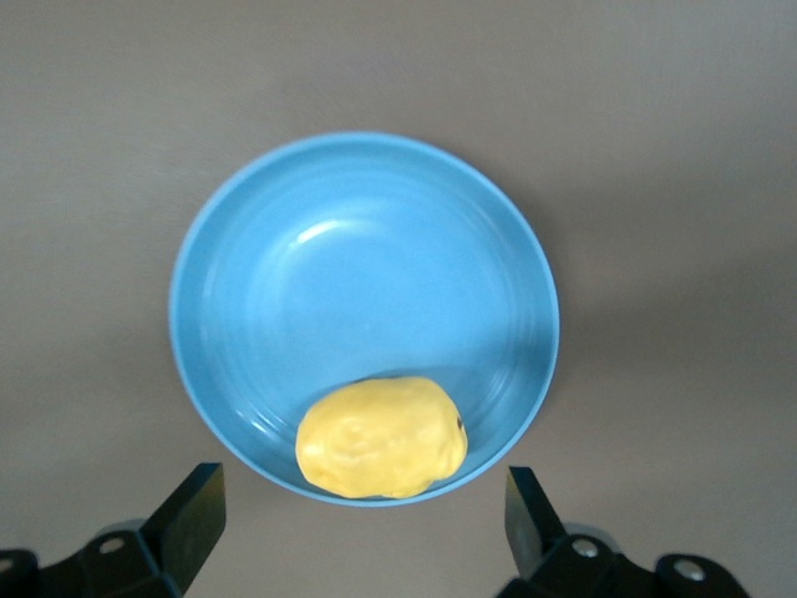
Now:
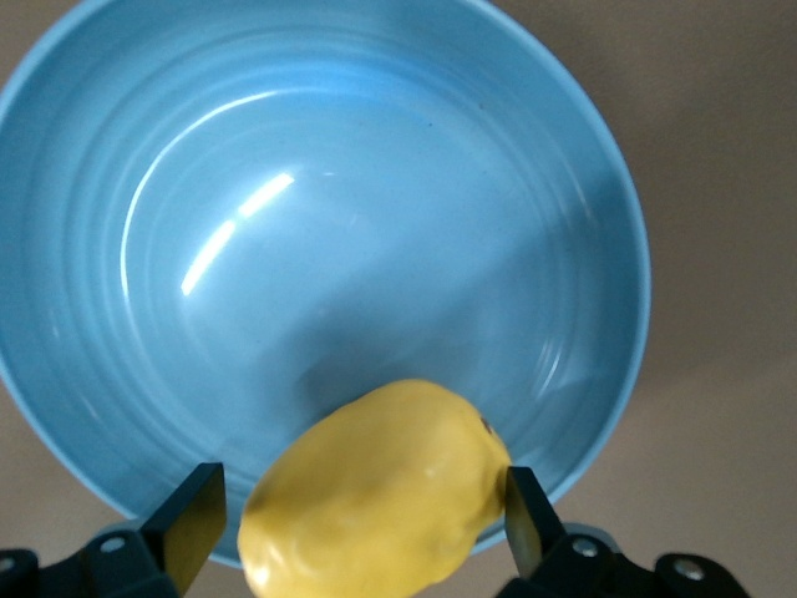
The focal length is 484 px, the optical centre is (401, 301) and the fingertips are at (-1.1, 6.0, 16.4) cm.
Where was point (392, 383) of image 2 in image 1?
[412, 376]
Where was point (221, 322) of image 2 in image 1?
[301, 307]
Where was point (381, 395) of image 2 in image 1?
[403, 380]
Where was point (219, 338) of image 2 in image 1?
[300, 317]
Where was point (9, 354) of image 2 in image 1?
[180, 299]
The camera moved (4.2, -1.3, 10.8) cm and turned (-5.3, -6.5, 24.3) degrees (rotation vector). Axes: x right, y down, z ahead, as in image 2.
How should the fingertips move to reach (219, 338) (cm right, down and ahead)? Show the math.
Match in image 1: (300, 317)
Lens distortion: small
Corrected for the turn = (300, 317) rotated by (5.3, 6.5, -24.3) degrees = (361, 302)
Disparity in x = 361 − 219 = 142 px
Pixels from centre = 361 − 401 = -40 px
Depth = (focal length × move right − pixels from centre × move ahead) ÷ disparity = (484 × 4.2 − (-40) × 10.8) ÷ 142 = (2032.8 − (-432)) ÷ 142 = 2464.8 ÷ 142 = 17.4 cm
Right of the camera = (x − centre x) × depth ÷ focal length = (219 − 401) × 17.4 ÷ 484 = -6.5 cm
Down from the camera = (y − centre y) × depth ÷ focal length = (338 − 301) × 17.4 ÷ 484 = 1.3 cm
From the fingertips = (right, down, depth) − fingertips = (-6.5, 1.3, 17.4) − (-1.1, 6.0, 16.4) = (-5.4, -4.7, 1.0) cm
Would the fingertips close on that exact spot? no
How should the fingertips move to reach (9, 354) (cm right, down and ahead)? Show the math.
Match in image 1: (180, 299)
Lens distortion: small
Corrected for the turn = (180, 299) rotated by (5.3, 6.5, -24.3) degrees = (251, 332)
Disparity in x = 251 − 9 = 242 px
Pixels from centre = 251 − 401 = -150 px
Depth = (focal length × move right − pixels from centre × move ahead) ÷ disparity = (484 × 4.2 − (-150) × 10.8) ÷ 242 = (2032.8 − (-1620)) ÷ 242 = 3652.8 ÷ 242 = 15.1 cm
Right of the camera ≈ -12.4 cm
Down from the camera ≈ 1.7 cm
From the fingertips = (right, down, depth) − fingertips = (-12.4, 1.7, 15.1) − (-1.1, 6.0, 16.4) = (-11.3, -4.3, -1.3) cm
Would the fingertips close on that exact spot? no
